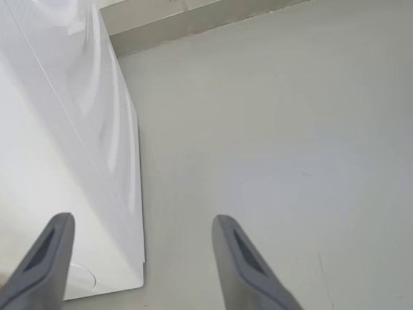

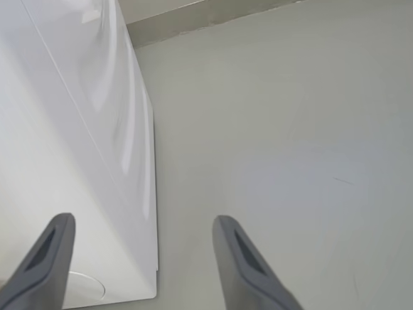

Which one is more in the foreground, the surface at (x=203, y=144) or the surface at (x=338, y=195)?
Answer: Looks like the surface at (x=338, y=195).
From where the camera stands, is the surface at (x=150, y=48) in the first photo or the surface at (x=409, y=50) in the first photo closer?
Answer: The surface at (x=409, y=50) in the first photo sits closer.
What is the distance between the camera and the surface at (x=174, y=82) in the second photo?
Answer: Its depth is about 760mm.
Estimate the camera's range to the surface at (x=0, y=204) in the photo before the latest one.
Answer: Close to 296mm.
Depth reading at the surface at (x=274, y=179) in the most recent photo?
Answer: It's about 525mm away.
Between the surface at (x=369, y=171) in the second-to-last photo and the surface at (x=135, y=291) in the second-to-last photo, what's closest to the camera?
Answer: Should be the surface at (x=135, y=291) in the second-to-last photo.
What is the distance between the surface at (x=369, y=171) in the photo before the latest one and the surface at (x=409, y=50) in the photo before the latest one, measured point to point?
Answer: 314mm
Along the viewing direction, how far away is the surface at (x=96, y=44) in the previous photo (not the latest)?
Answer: I'd estimate 468mm.
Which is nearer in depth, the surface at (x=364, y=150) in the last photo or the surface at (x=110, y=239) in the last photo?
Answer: The surface at (x=110, y=239) in the last photo is nearer.
